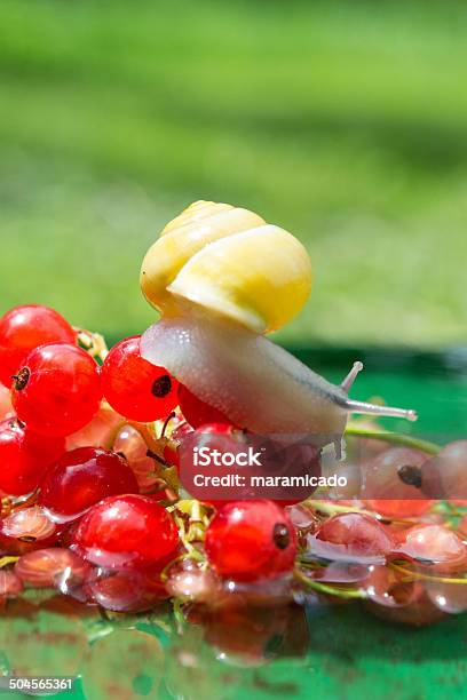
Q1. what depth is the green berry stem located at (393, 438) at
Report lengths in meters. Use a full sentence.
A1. The camera sees the green berry stem located at (393, 438) at a depth of 0.191 m.

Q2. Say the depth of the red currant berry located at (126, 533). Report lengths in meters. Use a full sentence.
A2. The distance from the camera to the red currant berry located at (126, 533) is 0.163 m.

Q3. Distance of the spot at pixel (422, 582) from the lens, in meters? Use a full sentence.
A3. In camera coordinates, the spot at pixel (422, 582) has a depth of 0.165 m.

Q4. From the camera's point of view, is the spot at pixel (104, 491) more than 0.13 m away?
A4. yes

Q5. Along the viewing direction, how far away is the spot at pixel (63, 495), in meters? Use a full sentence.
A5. From where the picture was taken, the spot at pixel (63, 495) is about 0.171 m away.

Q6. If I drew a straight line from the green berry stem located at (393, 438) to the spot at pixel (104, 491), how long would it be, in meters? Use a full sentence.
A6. Between the green berry stem located at (393, 438) and the spot at pixel (104, 491), the distance is 0.039 m.

